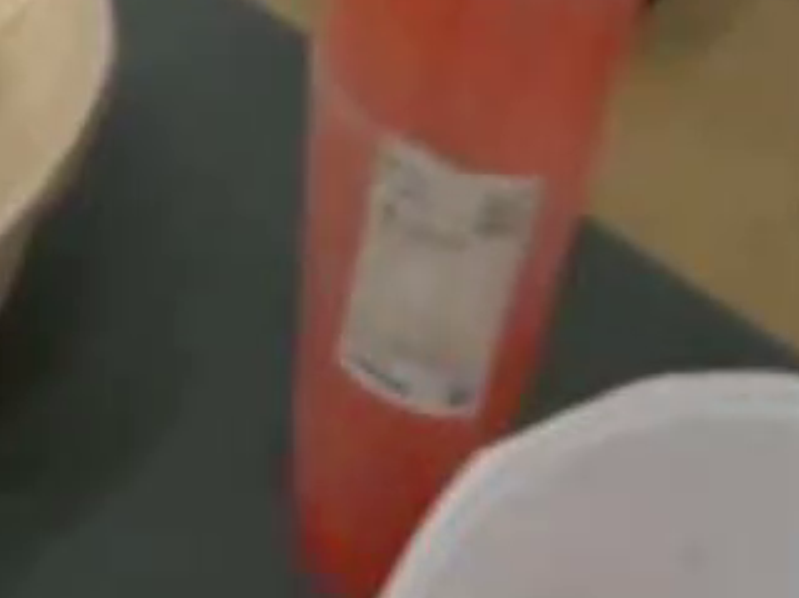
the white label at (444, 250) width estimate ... 1.5 inches
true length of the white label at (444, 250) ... 2.2 inches
